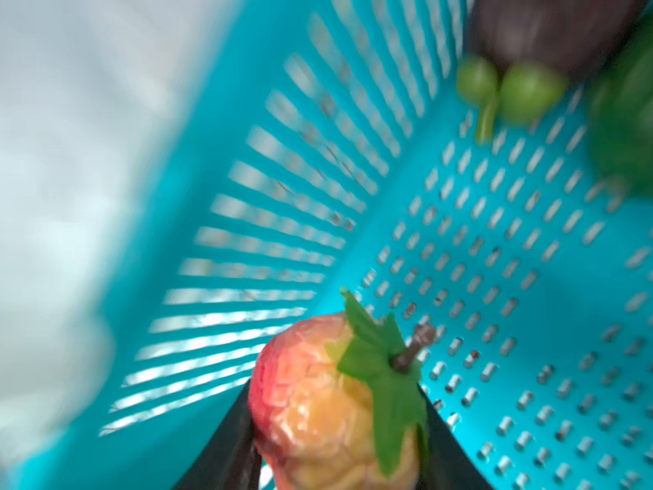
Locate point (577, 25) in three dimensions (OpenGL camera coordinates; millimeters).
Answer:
(81, 66, -84)

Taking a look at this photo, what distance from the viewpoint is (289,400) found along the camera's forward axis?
63 mm

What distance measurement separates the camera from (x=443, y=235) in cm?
14.2

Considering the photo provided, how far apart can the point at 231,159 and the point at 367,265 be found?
3.90 inches

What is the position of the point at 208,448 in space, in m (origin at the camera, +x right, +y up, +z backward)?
(-0.024, -0.038, -0.057)

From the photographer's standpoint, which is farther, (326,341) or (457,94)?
(457,94)

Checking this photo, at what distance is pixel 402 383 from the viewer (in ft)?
0.22

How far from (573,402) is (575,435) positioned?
1.3 cm

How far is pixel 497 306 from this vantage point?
0.13 metres

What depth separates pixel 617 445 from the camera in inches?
4.57

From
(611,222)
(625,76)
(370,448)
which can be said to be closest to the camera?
(370,448)

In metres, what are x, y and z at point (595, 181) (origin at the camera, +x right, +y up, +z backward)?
(0.120, 0.027, -0.118)

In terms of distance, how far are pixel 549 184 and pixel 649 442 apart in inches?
4.28

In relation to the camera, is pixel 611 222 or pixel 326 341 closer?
pixel 326 341

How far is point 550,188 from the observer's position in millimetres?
125

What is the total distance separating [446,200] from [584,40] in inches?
2.85

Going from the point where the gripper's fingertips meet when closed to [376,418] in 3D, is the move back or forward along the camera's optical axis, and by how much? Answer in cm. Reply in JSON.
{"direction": "back", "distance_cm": 3.6}

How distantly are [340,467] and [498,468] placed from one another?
0.12 metres

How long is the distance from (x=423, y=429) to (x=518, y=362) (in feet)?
0.33

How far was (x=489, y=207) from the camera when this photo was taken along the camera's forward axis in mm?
134

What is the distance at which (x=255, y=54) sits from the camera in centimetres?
6.6

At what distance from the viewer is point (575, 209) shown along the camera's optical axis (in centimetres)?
12.2

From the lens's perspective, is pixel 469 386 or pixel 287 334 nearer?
pixel 287 334

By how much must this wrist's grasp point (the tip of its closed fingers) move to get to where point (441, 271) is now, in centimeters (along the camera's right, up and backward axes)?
(5.9, 3.5, -4.7)

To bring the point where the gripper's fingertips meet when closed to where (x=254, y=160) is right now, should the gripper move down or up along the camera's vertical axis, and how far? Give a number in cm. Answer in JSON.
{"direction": "up", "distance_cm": 7.3}

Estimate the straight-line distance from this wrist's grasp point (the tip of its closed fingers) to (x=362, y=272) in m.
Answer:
0.07

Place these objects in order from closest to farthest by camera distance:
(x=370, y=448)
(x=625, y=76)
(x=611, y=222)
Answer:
1. (x=370, y=448)
2. (x=625, y=76)
3. (x=611, y=222)
